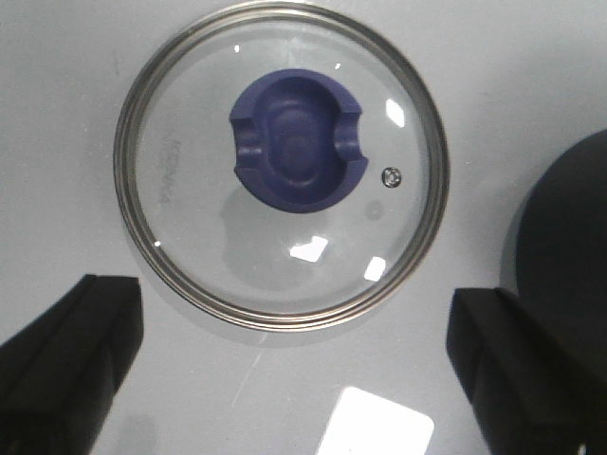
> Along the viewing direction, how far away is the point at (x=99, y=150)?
24 cm
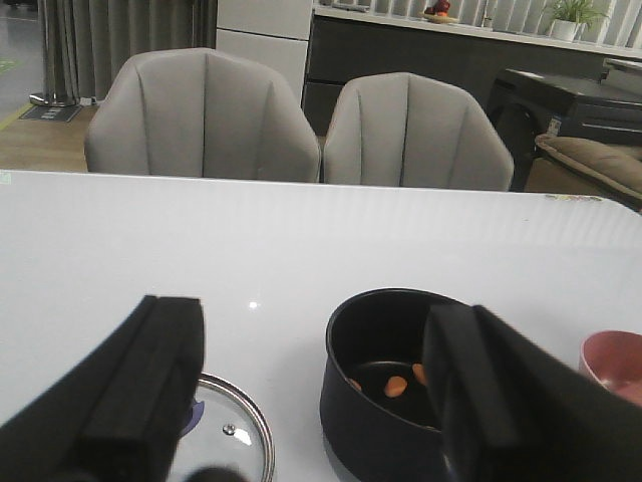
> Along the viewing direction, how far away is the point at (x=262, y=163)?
114 cm
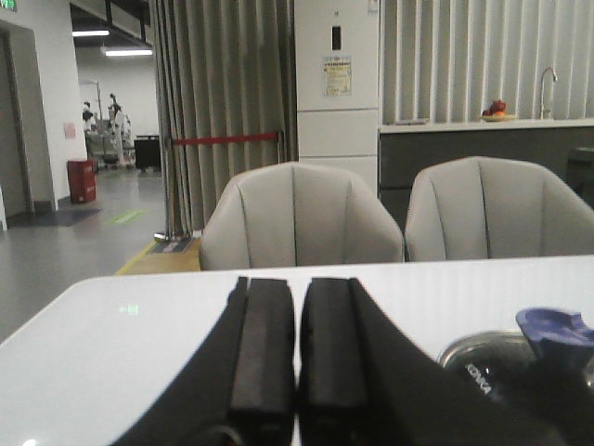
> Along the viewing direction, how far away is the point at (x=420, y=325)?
63 cm
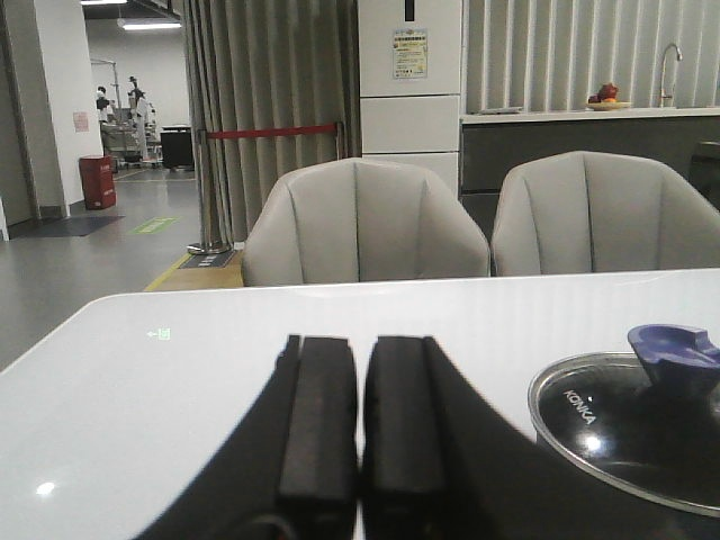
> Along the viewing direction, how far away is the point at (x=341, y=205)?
117 cm
